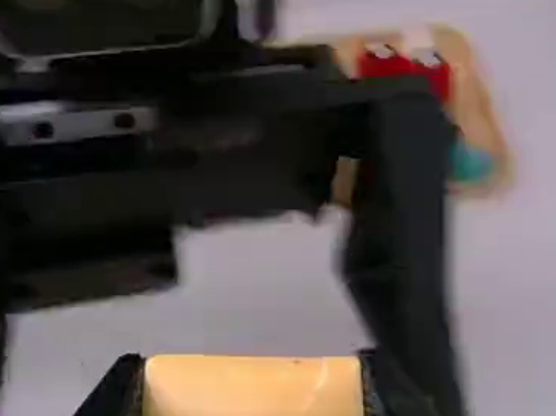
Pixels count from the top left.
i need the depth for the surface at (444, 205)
Around 14.0cm
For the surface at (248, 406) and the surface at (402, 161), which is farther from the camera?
The surface at (402, 161)
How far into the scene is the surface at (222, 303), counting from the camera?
Around 47.3cm
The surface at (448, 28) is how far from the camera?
Around 69.3cm
